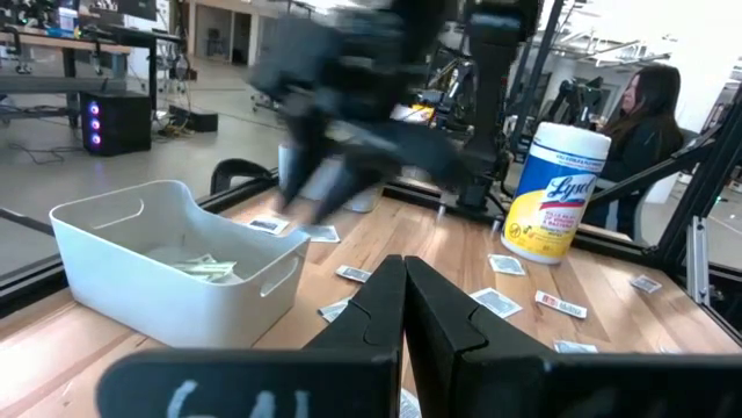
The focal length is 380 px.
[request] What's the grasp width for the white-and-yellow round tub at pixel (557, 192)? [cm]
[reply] 10.8 cm.
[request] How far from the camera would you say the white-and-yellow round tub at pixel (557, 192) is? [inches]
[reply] 22.7 in.
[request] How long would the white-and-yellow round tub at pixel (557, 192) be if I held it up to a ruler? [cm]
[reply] 21.4 cm.
